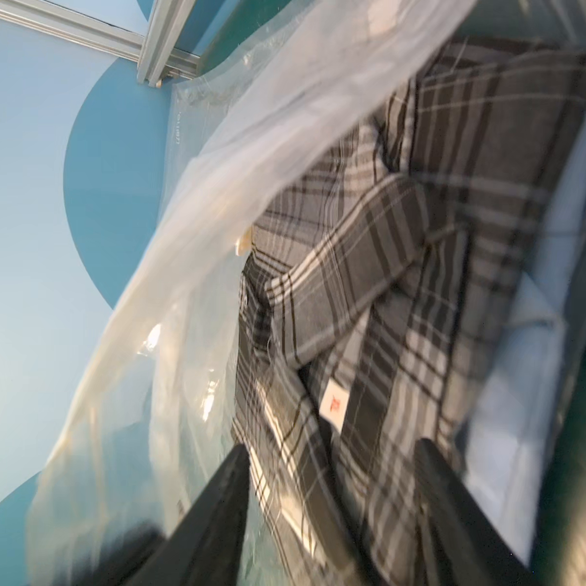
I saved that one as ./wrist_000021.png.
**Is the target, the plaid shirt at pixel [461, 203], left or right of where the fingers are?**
right

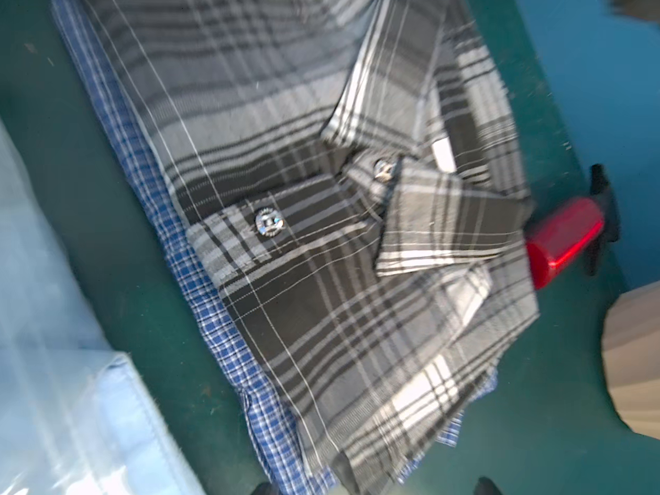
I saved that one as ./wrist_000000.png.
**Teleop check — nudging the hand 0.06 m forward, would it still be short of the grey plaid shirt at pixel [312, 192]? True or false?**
true

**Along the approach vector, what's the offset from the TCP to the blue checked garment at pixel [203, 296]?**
0.086 m

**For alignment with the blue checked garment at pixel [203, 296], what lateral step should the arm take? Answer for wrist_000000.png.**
0.086 m to the left

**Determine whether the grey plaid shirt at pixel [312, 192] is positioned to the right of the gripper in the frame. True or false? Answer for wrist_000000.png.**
false

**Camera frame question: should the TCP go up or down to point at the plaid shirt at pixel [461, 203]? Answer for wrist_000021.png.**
up

